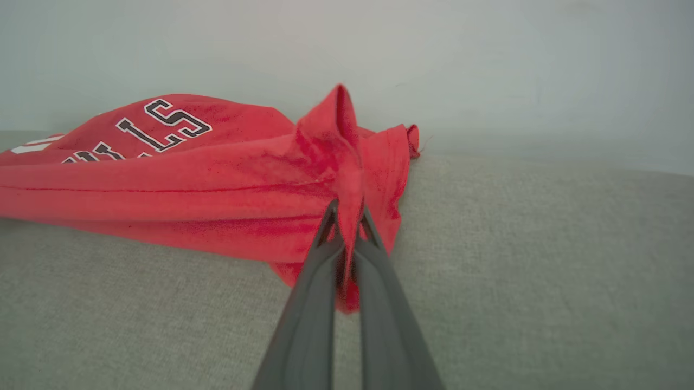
Question: Compute the depth of the spot at 634,309 in camera coordinates. I need it in cm.
Answer: 15.1 cm

Question: At what distance from the camera does the spot at 519,330 appear, in cm?
Answer: 14.8 cm

Question: Which of the spot at 437,99 and the spot at 451,36 is the camera farther from?
Answer: The spot at 437,99

